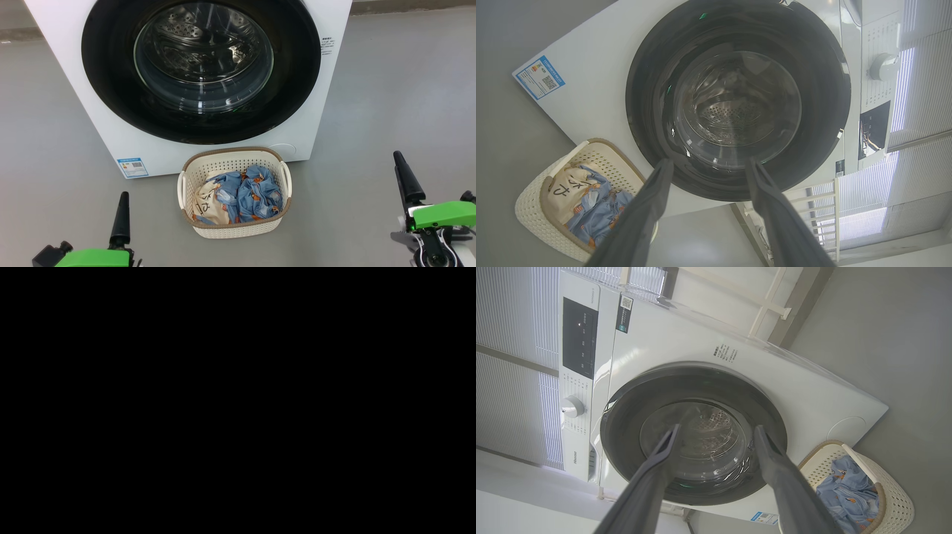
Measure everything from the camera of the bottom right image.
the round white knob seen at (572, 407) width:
5.7 cm
